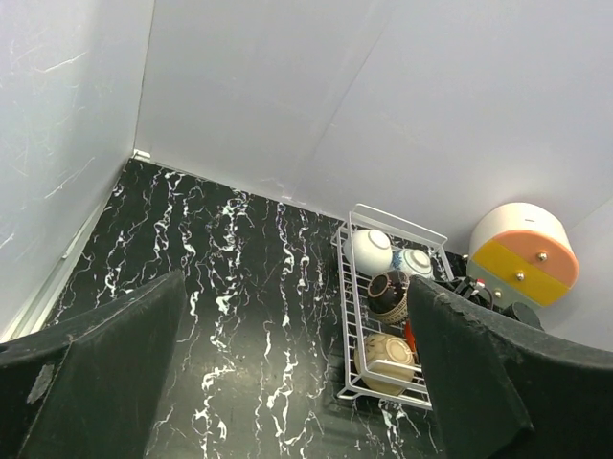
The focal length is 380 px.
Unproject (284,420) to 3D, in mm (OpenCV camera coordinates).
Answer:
(-23, 297, 589)

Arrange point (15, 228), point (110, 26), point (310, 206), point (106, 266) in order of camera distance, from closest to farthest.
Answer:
point (15, 228), point (110, 26), point (106, 266), point (310, 206)

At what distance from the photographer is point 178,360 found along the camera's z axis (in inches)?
23.09

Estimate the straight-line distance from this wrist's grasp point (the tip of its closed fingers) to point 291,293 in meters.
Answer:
0.638

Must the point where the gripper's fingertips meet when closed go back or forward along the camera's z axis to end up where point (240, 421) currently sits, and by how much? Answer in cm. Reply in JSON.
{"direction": "forward", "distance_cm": 41.2}

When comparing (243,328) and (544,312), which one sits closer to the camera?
(243,328)

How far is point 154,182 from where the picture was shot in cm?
84.1

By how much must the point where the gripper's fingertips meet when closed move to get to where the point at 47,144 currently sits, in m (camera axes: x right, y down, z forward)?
(-0.328, -0.133, 0.335)

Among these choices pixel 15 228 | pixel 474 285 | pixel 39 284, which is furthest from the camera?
pixel 474 285

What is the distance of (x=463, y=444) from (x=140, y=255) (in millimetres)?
684

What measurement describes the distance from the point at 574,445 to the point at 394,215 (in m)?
1.002

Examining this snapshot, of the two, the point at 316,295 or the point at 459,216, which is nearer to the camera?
the point at 316,295

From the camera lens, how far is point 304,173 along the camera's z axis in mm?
948

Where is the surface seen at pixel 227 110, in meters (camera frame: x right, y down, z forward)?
(-0.161, -0.272, 0.835)

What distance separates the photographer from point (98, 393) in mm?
86

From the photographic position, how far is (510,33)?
74.8cm

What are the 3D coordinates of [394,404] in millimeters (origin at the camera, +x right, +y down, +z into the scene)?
(175, 319, 689)

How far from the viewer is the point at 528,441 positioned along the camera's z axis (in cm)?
7.2

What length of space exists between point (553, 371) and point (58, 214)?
688mm

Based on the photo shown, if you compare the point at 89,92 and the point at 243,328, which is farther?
the point at 243,328

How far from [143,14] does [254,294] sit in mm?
550

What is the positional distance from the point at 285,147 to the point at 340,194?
0.197m

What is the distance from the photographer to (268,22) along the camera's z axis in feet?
2.368

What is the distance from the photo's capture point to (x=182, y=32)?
72.9 cm

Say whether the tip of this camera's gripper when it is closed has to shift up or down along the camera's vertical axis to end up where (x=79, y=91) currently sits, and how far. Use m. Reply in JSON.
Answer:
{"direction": "up", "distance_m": 0.217}

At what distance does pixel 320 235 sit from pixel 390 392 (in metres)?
0.419

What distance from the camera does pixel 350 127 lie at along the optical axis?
0.872m
